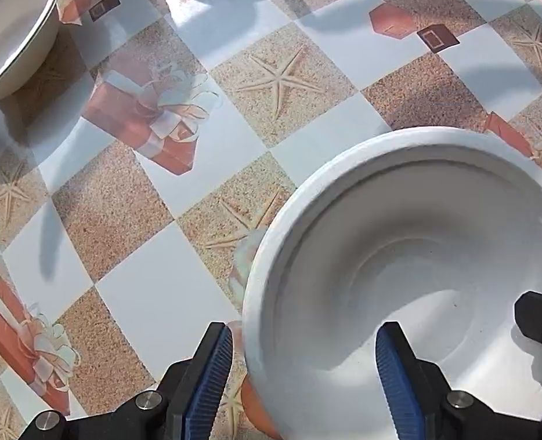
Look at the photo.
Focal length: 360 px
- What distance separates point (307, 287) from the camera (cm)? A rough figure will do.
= 14
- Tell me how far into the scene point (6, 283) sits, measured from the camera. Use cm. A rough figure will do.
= 19
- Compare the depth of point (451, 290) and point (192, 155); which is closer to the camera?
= point (451, 290)
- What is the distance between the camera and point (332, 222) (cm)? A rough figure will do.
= 13
